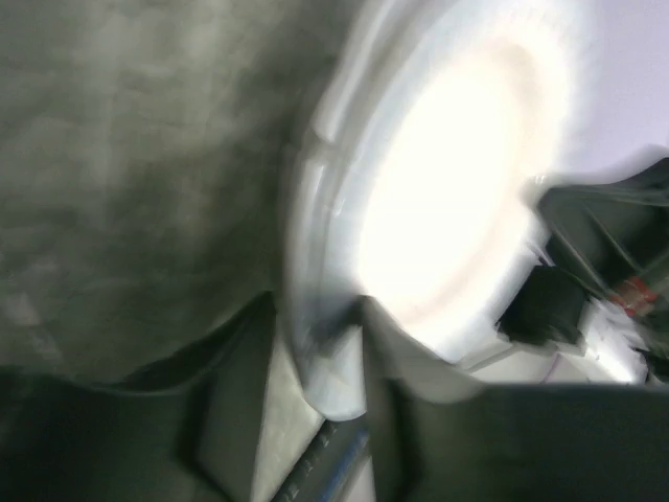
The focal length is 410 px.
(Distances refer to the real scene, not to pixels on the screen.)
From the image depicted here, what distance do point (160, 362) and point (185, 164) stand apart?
0.198 feet

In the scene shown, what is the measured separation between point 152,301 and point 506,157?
19.1 centimetres

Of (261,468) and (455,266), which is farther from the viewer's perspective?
(455,266)

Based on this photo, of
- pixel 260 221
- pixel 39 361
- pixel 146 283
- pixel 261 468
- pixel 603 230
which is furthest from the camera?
pixel 603 230

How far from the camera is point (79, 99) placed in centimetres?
8.9

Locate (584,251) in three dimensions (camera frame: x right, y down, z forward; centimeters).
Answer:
(15.1, -0.1, 24.3)

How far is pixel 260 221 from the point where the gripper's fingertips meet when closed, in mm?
38

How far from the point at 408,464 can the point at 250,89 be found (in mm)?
118

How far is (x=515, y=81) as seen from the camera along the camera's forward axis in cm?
18.9

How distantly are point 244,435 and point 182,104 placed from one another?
0.089 m

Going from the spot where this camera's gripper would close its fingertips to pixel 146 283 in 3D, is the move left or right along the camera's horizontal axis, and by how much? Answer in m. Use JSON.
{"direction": "left", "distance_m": 0.048}

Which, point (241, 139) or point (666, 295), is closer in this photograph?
point (241, 139)

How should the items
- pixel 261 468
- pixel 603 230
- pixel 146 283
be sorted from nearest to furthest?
pixel 146 283, pixel 261 468, pixel 603 230

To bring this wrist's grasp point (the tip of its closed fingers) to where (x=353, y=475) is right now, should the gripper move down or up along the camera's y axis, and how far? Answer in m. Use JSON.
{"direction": "down", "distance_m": 0.186}

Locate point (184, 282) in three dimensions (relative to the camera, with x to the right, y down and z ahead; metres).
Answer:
(-0.048, 0.009, 0.131)

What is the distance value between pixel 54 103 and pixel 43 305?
0.149ft

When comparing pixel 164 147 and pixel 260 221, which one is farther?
pixel 260 221

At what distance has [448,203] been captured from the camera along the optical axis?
0.225 metres

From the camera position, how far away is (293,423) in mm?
234

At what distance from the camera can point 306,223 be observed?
0.109 metres

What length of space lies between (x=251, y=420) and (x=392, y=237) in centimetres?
12.5

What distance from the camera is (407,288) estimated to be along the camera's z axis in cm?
22.2

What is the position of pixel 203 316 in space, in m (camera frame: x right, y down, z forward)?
(-0.045, 0.022, 0.142)

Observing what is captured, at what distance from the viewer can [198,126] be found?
0.119m

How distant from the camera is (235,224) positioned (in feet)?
0.474

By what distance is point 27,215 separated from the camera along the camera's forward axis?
0.086 metres

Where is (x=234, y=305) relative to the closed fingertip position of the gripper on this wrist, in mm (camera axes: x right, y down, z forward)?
(-32, 2, 7)
